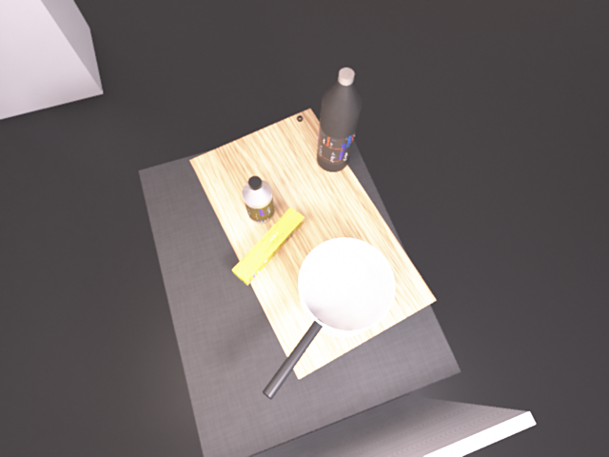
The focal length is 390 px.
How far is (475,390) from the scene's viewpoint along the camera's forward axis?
1442mm

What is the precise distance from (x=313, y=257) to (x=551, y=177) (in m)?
1.453

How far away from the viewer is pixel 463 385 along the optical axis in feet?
4.750

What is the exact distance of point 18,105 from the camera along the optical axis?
1.785m

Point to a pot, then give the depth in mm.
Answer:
(339,296), 913 mm

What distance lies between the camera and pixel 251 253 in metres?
0.911

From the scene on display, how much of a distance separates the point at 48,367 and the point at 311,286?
45.43 inches

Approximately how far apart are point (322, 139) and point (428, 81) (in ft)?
4.255

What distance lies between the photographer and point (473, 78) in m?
1.975

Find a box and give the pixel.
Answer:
[268,246]

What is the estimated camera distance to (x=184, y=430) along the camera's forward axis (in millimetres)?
1373

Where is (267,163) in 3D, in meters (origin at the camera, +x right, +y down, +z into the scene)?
(-0.098, -0.174, 1.043)

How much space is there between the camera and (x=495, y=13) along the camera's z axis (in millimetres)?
2142

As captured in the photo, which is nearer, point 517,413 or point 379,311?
point 517,413

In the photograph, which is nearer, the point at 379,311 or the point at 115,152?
the point at 379,311

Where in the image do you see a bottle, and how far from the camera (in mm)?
(338,122), 837 mm

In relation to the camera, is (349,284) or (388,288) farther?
(349,284)

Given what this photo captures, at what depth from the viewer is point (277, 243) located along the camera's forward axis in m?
0.921

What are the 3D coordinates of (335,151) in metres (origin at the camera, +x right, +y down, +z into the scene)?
(0.075, -0.185, 0.944)

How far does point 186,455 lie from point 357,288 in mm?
935
